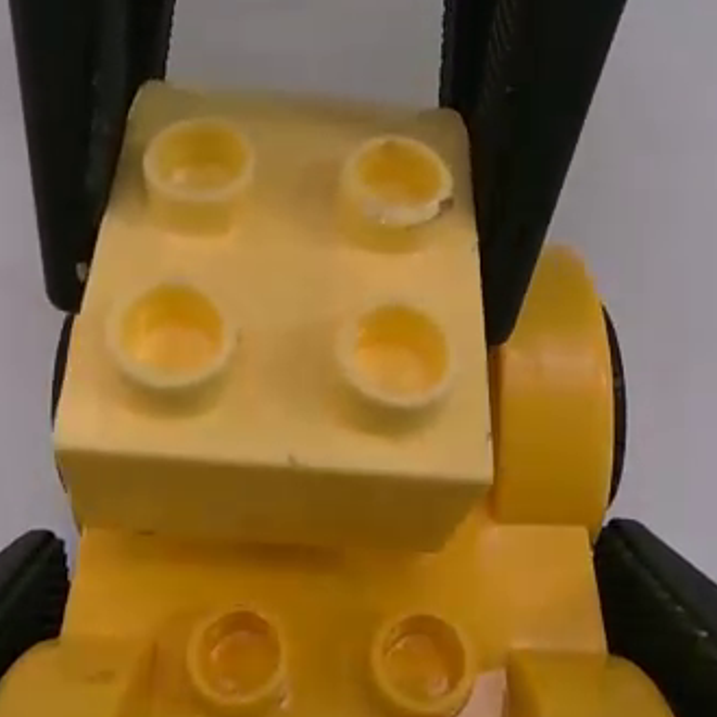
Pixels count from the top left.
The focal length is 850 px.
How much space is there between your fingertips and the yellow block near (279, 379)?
0.039 meters
